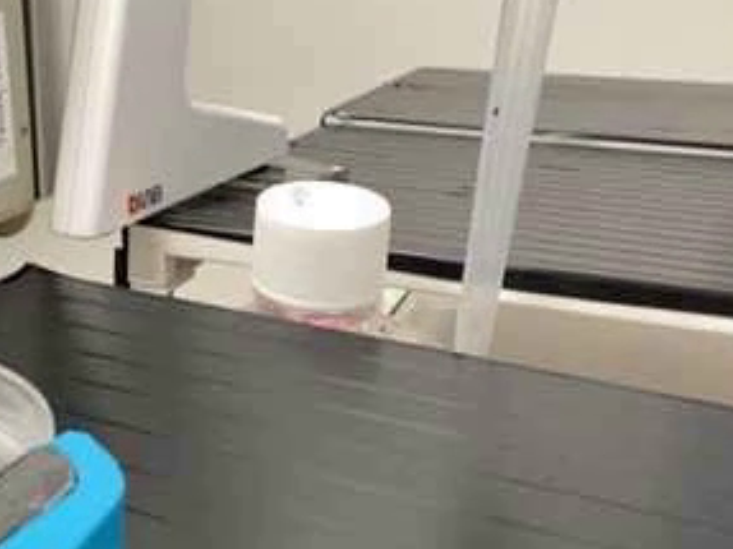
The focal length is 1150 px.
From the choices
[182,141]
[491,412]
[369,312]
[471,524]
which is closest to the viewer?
[471,524]

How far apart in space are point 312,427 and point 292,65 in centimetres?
97.9

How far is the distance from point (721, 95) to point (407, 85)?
0.661 ft

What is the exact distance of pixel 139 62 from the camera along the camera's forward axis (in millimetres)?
391

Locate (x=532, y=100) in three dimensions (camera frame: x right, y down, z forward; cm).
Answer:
(4.6, -4.8, 33.6)

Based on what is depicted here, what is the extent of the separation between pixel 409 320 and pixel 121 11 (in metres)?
0.141

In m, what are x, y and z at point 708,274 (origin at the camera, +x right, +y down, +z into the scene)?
(0.113, 0.001, 0.401)

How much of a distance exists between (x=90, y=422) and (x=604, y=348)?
190mm

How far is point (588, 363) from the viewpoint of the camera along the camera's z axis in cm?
39.1

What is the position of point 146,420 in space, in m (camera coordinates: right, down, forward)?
(-0.051, 0.034, 0.263)

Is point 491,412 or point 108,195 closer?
point 491,412

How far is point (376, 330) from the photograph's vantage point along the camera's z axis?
355 millimetres

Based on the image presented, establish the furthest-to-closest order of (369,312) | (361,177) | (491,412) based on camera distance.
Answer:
1. (361,177)
2. (369,312)
3. (491,412)

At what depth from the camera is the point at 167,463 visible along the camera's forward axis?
243 mm

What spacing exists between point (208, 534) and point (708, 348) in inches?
8.40

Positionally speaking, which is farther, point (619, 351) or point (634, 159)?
point (634, 159)

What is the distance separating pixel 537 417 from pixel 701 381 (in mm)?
122

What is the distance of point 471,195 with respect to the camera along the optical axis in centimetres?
51.0

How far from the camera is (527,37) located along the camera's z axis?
1.086 ft

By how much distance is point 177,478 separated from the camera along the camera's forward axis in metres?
0.235

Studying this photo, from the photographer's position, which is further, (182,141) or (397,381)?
(182,141)

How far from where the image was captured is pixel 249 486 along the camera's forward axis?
0.235m

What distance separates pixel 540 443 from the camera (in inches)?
10.39
